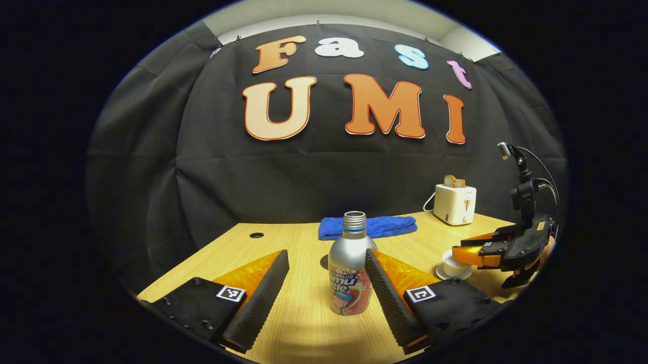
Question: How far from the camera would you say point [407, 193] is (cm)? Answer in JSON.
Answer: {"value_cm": 62.6}

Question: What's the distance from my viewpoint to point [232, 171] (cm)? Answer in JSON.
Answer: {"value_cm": 55.7}

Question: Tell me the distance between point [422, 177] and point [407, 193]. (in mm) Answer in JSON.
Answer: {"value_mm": 107}

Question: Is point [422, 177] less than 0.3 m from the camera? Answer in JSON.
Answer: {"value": false}

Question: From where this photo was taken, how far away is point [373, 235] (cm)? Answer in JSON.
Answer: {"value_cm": 46.1}

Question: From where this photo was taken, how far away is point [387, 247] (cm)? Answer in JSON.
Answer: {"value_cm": 38.1}

